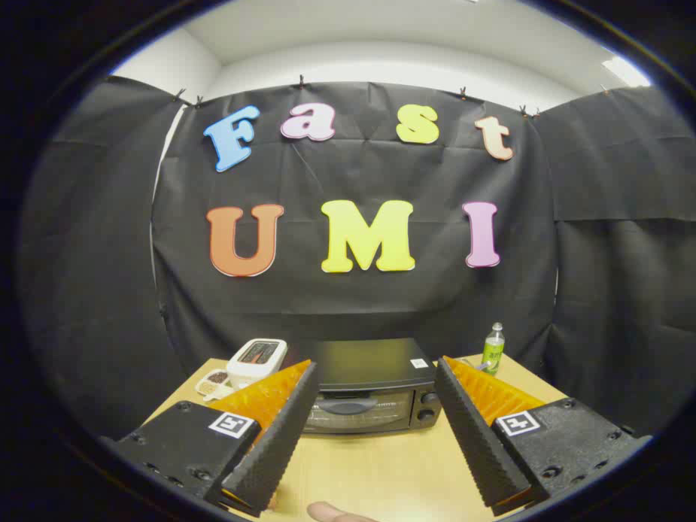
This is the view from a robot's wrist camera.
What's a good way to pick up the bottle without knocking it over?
Grip it gently around the middle
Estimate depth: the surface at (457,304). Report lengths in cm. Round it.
92
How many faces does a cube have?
Six faces
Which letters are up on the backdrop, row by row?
The top row has F, a, s and t, and the lower row has U, M and I.
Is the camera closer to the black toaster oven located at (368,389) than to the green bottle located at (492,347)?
yes
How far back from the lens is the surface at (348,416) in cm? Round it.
39
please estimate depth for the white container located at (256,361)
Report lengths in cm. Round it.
56
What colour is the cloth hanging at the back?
The cloth at the back is black.
